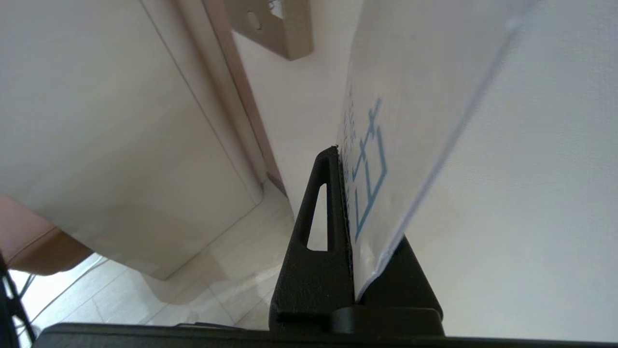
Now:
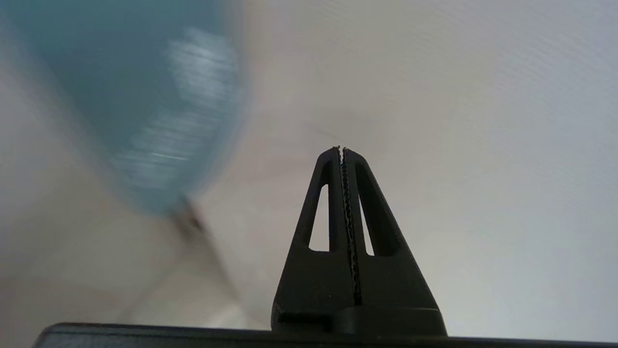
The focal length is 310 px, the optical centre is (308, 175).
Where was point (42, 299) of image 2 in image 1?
[139, 224]
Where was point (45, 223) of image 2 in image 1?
[139, 164]
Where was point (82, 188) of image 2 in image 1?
[167, 137]
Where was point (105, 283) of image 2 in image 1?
[185, 218]
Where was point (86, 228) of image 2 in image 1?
[170, 171]
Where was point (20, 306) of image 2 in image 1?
[124, 227]
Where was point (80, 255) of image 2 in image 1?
[166, 193]
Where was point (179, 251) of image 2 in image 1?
[247, 198]
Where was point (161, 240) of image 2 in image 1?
[231, 187]
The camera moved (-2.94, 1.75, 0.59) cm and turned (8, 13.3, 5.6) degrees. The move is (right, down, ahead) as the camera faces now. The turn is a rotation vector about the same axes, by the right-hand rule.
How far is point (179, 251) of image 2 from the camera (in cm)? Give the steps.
Match in image 1: (247, 198)
Lens distortion: small
Corrected for the turn = (247, 198) rotated by (-8, -13.3, -5.6) degrees = (170, 256)
Shift in x = 170 - 179 = -9 px, too small to triangulate
Depth by eye ≈ 100.3 cm
